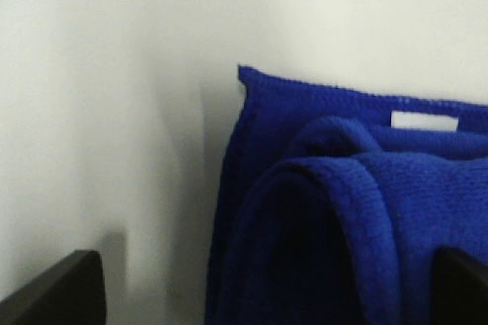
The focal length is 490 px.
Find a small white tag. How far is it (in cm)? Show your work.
Pixel: (424, 120)
Endpoints: (391, 119), (458, 124)
Apparent size = sqrt((458 - 391)^2 + (124 - 119)^2) = 67 px
True size: about 2.6 cm
Depth = focal length * true size / apparent size = 490 * 2.6 / 67 = 19.0 cm
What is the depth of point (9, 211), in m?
0.150
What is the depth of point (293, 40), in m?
0.177
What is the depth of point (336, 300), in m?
0.135
